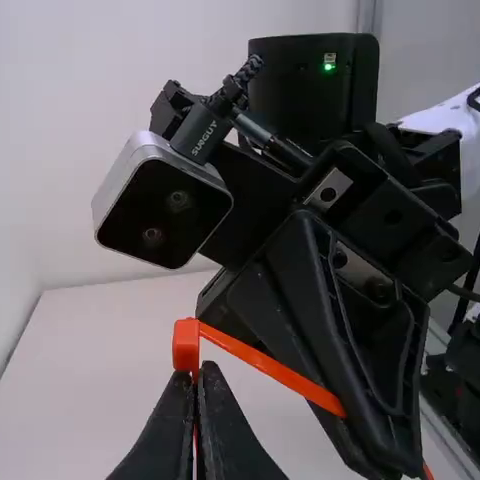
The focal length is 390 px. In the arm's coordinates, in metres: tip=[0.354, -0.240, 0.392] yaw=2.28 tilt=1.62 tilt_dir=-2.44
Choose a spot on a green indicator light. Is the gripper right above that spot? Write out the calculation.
Green indicator light: pixel (327, 67)
Where the gripper would land: (196, 385)
Offset right in the image ~ 0.079 m
Offset up in the image ~ 0.149 m
Image right, in the arm's axes = (cos(yaw), sin(yaw)) = (cos(2.28), sin(2.28)) = (-0.651, 0.759)
Image up, in the arm's axes = (-sin(yaw), cos(yaw)) = (-0.759, -0.651)
Move = offset right * image right + offset up * image up = 0.079 * (-0.651, 0.759) + 0.149 * (-0.759, -0.651) = (-0.165, -0.037) m
Target = tip + move = (0.354, -0.240) + (-0.165, -0.037) = (0.189, -0.277) m
Distance to move = sqrt((-0.165)**2 + (-0.037)**2) = 0.169 m
Lined up (within 0.02 m)? 0.169 >= 0.02, so no
